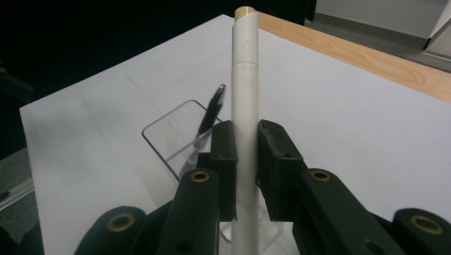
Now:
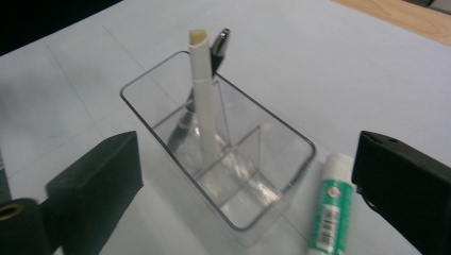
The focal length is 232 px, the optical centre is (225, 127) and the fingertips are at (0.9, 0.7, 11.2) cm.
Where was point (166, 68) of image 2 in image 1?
[178, 113]
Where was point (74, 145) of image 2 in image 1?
[96, 175]
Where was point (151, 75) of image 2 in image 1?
[167, 119]
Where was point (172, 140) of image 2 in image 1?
[182, 173]
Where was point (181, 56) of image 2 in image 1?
[191, 104]
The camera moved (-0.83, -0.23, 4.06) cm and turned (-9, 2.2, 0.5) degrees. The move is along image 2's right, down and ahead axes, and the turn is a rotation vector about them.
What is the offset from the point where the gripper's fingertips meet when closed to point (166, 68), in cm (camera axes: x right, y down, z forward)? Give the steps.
In image 1: (178, 113)
Lens distortion: small
Corrected for the turn = (178, 113) rotated by (9, -2.2, -0.5) degrees = (167, 76)
Parallax in y = 76 - 68 = 8 px, too small to triangulate
Depth: about 18.0 cm
Right of the camera = (x - centre x) * depth / focal length = (166 - 225) * 18.0 / 232 = -4.6 cm
Down from the camera = (y - centre y) * depth / focal length = (68 - 127) * 18.0 / 232 = -4.6 cm
From the fingertips = (right, down, depth) - fingertips = (-4.6, -4.6, 18.0) - (0.9, 0.7, 11.2) = (-5.5, -5.3, 6.8) cm
Would the fingertips close on that exact spot? no
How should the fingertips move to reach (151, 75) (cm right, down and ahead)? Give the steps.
In image 1: (167, 119)
Lens distortion: small
Corrected for the turn = (167, 119) rotated by (9, -2.2, -0.5) degrees = (156, 82)
Parallax in y = 82 - 75 = 7 px, too small to triangulate
Depth: about 17.5 cm
Right of the camera = (x - centre x) * depth / focal length = (151 - 225) * 17.5 / 232 = -5.6 cm
Down from the camera = (y - centre y) * depth / focal length = (75 - 127) * 17.5 / 232 = -3.9 cm
From the fingertips = (right, down, depth) - fingertips = (-5.6, -3.9, 17.5) - (0.9, 0.7, 11.2) = (-6.5, -4.6, 6.3) cm
Would the fingertips close on that exact spot? no
